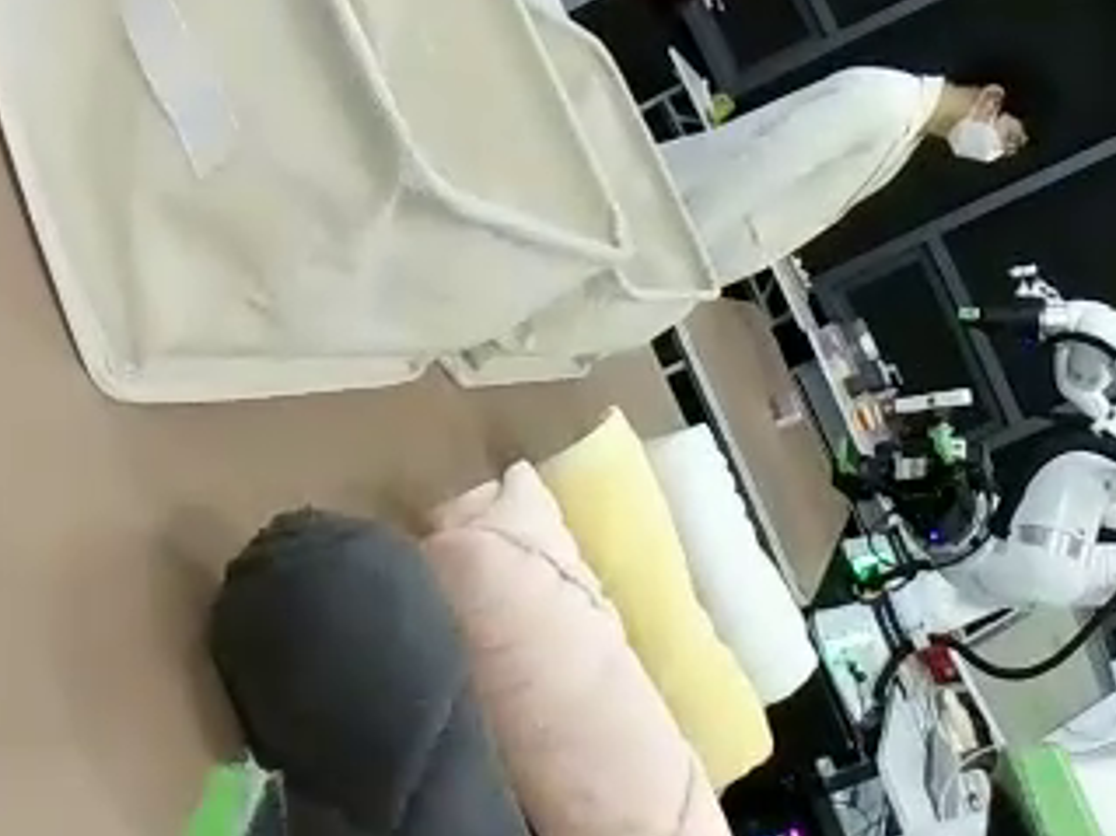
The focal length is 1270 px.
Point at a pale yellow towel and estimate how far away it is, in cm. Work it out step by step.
Position in the image: (603, 484)
Opposite edges: (582, 443), (750, 765)
Apparent size = √((750 - 582)² + (765 - 443)²) = 363 px
Actual size ≈ 20.3 cm
Distance from the camera = focal length · actual size / apparent size = 1270 · 20.3 / 363 = 71.0 cm
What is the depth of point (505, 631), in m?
0.53
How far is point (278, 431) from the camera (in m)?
0.50
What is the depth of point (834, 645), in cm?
208.9
